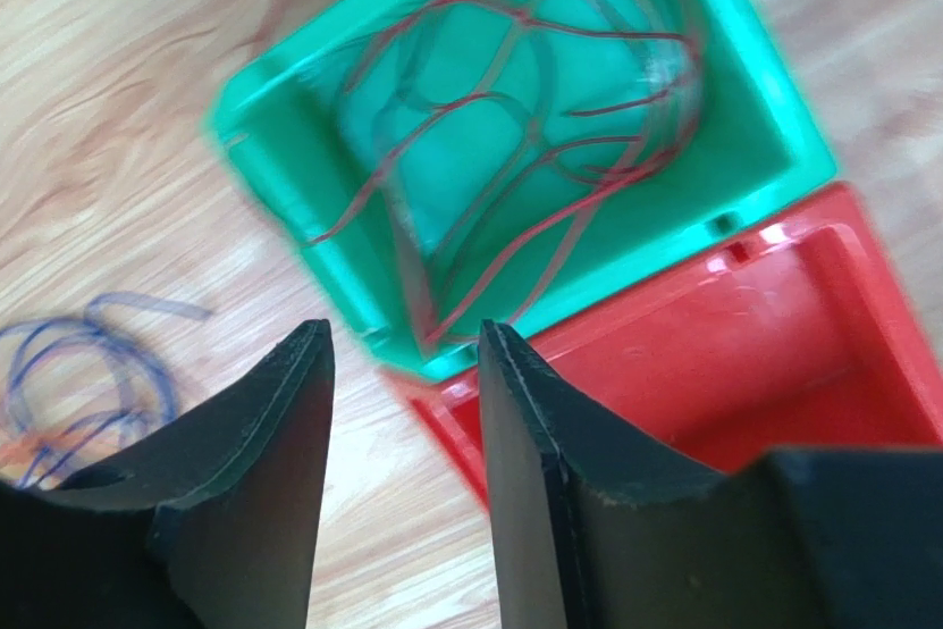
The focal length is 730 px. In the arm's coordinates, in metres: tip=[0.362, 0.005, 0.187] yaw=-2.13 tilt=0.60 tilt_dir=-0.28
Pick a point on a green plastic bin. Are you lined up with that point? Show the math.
Green plastic bin: pixel (755, 164)
Going straight down, the gripper lands at: (482, 173)
Error right in the image ≈ 0.090 m
Error up in the image ≈ 0.017 m
Image right, in the arm's axes = (cos(yaw), sin(yaw)) = (cos(-2.13), sin(-2.13)) = (-0.531, -0.848)
Image up, in the arm's axes = (-sin(yaw), cos(yaw)) = (0.848, -0.531)
Move = error right × image right + error up × image up = 0.090 × (-0.531, -0.848) + 0.017 × (0.848, -0.531) = (-0.033, -0.085) m
Target = tip + move = (0.362, 0.005) + (-0.033, -0.085) = (0.329, -0.080) m
Distance to move = √((-0.033)² + (-0.085)²) = 0.091 m
Lined up (within 0.02 m)? 0.091 ≥ 0.02, so no
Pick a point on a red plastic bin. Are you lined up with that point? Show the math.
Red plastic bin: pixel (755, 353)
Going straight down, the gripper lands at: (482, 173)
Error right in the image ≈ 0.117 m
Error up in the image ≈ -0.076 m
Image right, in the arm's axes = (cos(yaw), sin(yaw)) = (cos(-2.13), sin(-2.13)) = (-0.531, -0.848)
Image up, in the arm's axes = (-sin(yaw), cos(yaw)) = (0.848, -0.531)
Move = error right × image right + error up × image up = 0.117 × (-0.531, -0.848) + (-0.076) × (0.848, -0.531) = (-0.127, -0.059) m
Target = tip + move = (0.362, 0.005) + (-0.127, -0.059) = (0.235, -0.054) m
Distance to move = √((-0.127)² + (-0.059)²) = 0.140 m
Lined up (within 0.02 m)? 0.140 ≥ 0.02, so no
